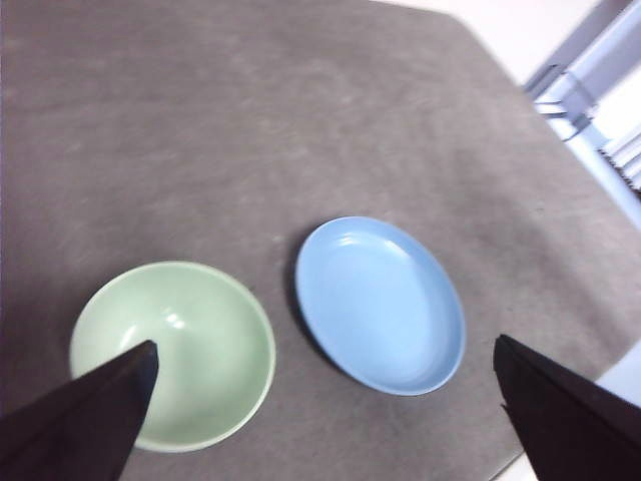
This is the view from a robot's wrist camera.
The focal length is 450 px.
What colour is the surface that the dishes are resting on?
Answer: Dark greyish brown
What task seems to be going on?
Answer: The gripper seems to be about to pick up or move one of the dishes on the table.
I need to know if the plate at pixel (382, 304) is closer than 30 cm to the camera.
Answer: No
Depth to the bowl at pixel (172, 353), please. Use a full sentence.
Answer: The bowl at pixel (172, 353) has a depth from the camera of 36.4 cm.
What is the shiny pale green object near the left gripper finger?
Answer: It is a round, empty dish, like a shallow bowl or plate.
